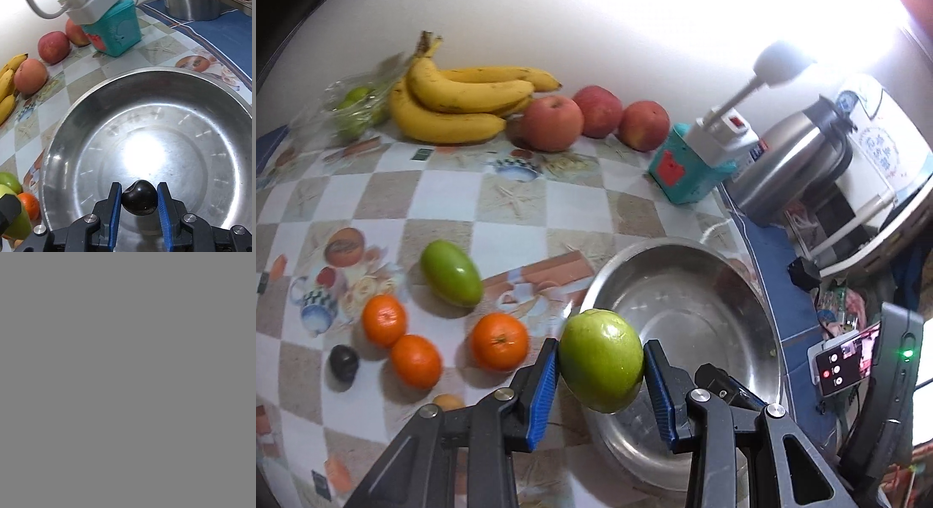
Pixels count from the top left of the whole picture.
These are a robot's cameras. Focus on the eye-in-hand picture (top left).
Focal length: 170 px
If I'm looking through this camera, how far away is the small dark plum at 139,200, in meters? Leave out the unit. 0.11
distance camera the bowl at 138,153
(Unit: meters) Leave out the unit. 0.18
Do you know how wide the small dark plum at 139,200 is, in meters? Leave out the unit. 0.03
